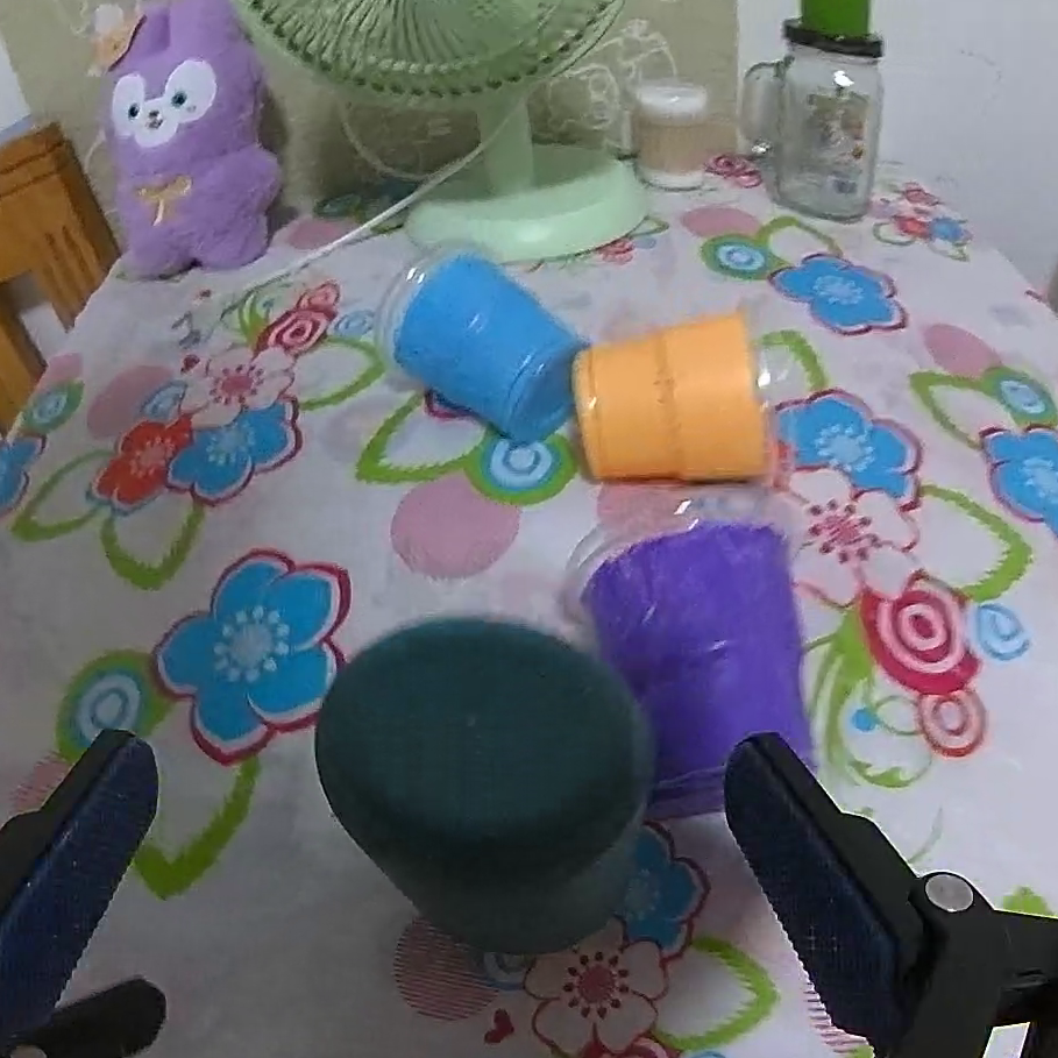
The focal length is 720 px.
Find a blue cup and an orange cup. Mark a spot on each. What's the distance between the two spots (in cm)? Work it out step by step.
Blue cup: pixel (481, 348), depth ≈ 29.5 cm
Orange cup: pixel (679, 418), depth ≈ 25.4 cm
Gap across the image ≈ 8.0 cm
Depth gap = 29.5 - 25.4 = 4.1 cm
Straight-line distance = √(gap across the image² + depth gap²) = √(8.0² + 4.1²) = 9.0 cm
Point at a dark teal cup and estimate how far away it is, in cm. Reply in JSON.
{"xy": [487, 785], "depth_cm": 11.5}
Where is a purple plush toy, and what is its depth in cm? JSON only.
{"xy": [190, 139], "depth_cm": 43.2}
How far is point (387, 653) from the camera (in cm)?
13.6
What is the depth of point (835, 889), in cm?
7.1
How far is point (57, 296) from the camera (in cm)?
56.9
